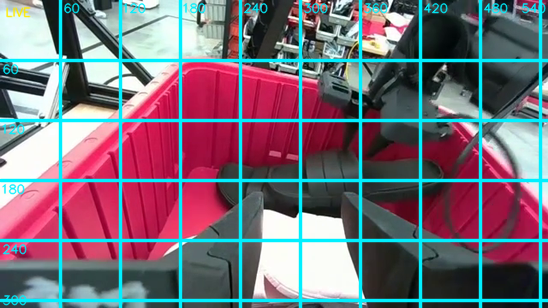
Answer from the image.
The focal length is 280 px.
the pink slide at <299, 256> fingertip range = 0.218 metres
